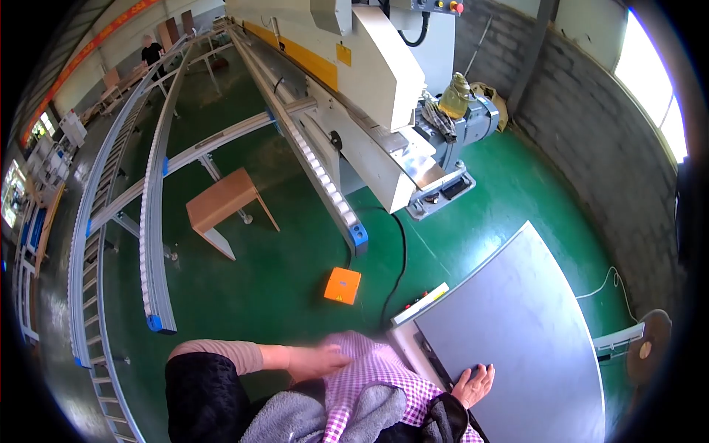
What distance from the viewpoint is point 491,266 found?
2.012ft

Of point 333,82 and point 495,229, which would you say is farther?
point 495,229

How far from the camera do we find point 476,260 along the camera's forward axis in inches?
59.37

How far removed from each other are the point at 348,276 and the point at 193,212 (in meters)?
1.017

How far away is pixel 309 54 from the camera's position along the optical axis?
0.989 m

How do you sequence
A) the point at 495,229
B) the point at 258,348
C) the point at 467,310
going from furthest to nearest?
1. the point at 495,229
2. the point at 467,310
3. the point at 258,348

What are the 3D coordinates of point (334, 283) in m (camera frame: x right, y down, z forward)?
(-0.079, 0.408, 1.321)

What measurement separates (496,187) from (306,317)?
202.6 cm

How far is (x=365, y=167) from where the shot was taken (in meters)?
0.962

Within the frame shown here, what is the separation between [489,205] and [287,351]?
199.2 cm

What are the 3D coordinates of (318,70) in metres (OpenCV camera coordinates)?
(-0.149, -0.737, 0.982)

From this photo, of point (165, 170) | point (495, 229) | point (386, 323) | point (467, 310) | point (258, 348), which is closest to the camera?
point (258, 348)

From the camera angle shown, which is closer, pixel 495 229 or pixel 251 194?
pixel 251 194

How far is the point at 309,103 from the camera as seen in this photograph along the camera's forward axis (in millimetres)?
1260

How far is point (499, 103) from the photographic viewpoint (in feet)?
7.057

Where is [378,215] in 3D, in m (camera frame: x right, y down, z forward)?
(0.230, 0.000, 1.678)

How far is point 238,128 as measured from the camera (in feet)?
3.438

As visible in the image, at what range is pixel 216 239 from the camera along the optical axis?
134.9 centimetres

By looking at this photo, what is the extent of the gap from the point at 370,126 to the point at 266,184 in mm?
1317

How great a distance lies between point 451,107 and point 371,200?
42.29 inches

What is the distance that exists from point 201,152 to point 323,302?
1.179 metres

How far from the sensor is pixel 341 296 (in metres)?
1.294

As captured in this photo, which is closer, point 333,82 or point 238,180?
point 333,82
